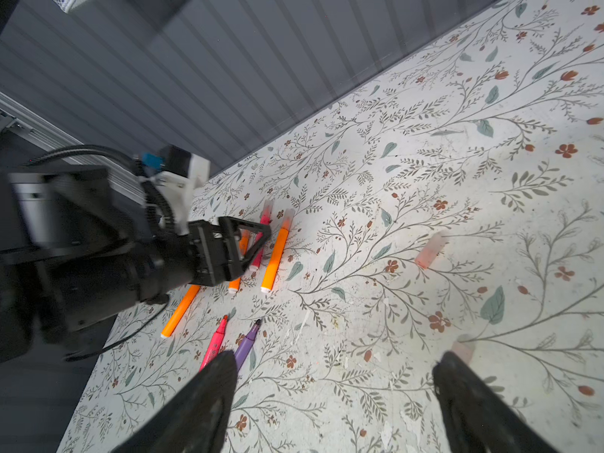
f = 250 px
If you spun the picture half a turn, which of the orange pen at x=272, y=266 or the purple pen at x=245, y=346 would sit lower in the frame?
The orange pen
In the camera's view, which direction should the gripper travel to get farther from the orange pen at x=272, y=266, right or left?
Right
